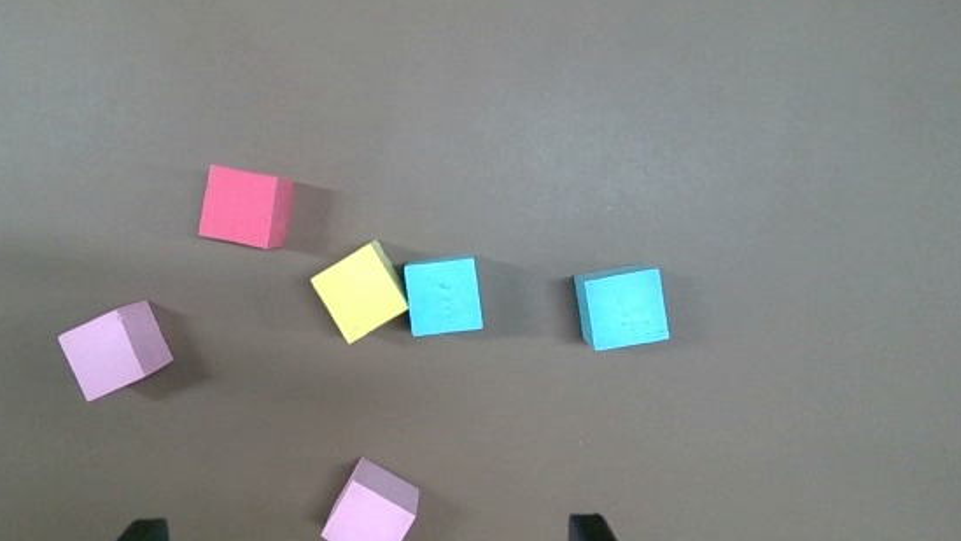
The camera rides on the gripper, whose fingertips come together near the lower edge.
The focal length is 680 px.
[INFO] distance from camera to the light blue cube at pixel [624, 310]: 54.5 cm.
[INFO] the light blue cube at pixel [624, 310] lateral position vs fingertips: Right: 18.2 cm.
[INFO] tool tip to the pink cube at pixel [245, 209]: 43.1 cm.
